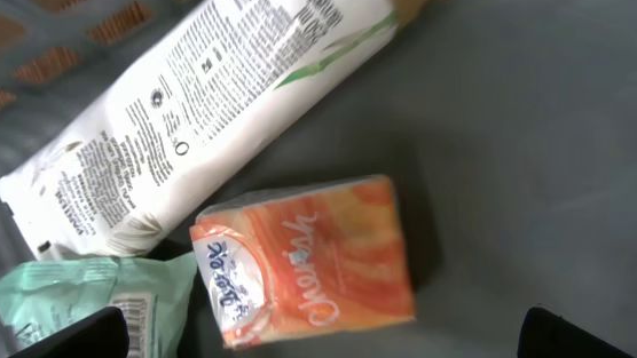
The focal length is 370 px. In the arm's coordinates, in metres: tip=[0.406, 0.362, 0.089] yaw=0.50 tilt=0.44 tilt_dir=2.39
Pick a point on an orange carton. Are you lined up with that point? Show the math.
Orange carton: pixel (311, 261)
Going straight down, the gripper lands at: (330, 289)
Gap right in the image ~ -0.007 m
Gap up in the image ~ 0.010 m
Image right, in the arm's axes = (cos(yaw), sin(yaw)) = (cos(0.50), sin(0.50)) = (0.878, 0.479)
Image up, in the arm's axes = (-sin(yaw), cos(yaw)) = (-0.479, 0.878)
Move = gap right * image right + gap up * image up = -0.007 * (0.878, 0.479) + 0.010 * (-0.479, 0.878) = (-0.011, 0.005) m
New position = tip + move = (0.406, 0.362) + (-0.011, 0.005) = (0.395, 0.367) m
Length of the move = sqrt((-0.011)**2 + 0.005**2) = 0.012 m
Lined up (within 0.02 m)? 0.012 < 0.02, so yes
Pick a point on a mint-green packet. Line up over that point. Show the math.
Mint-green packet: pixel (83, 293)
Going straight down, the gripper lands at: (330, 289)
Gap right in the image ~ -0.103 m
Gap up in the image ~ -0.009 m
Image right, in the arm's axes = (cos(yaw), sin(yaw)) = (cos(0.50), sin(0.50)) = (0.878, 0.479)
Image up, in the arm's axes = (-sin(yaw), cos(yaw)) = (-0.479, 0.878)
Move = gap right * image right + gap up * image up = -0.103 * (0.878, 0.479) + (-0.009) * (-0.479, 0.878) = (-0.086, -0.057) m
New position = tip + move = (0.406, 0.362) + (-0.086, -0.057) = (0.320, 0.305) m
Length of the move = sqrt((-0.086)**2 + (-0.057)**2) = 0.103 m
Lined up before moving (within 0.02 m)? 0.103 >= 0.02, so no
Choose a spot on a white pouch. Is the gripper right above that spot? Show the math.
White pouch: pixel (189, 106)
Going straight down, the gripper lands at: (330, 289)
Gap right in the image ~ -0.051 m
Gap up in the image ~ 0.065 m
Image right, in the arm's axes = (cos(yaw), sin(yaw)) = (cos(0.50), sin(0.50)) = (0.878, 0.479)
Image up, in the arm's axes = (-sin(yaw), cos(yaw)) = (-0.479, 0.878)
Move = gap right * image right + gap up * image up = -0.051 * (0.878, 0.479) + 0.065 * (-0.479, 0.878) = (-0.076, 0.033) m
New position = tip + move = (0.406, 0.362) + (-0.076, 0.033) = (0.330, 0.395) m
Length of the move = sqrt((-0.076)**2 + 0.033**2) = 0.083 m
Lined up (within 0.02 m)? 0.083 >= 0.02, so no
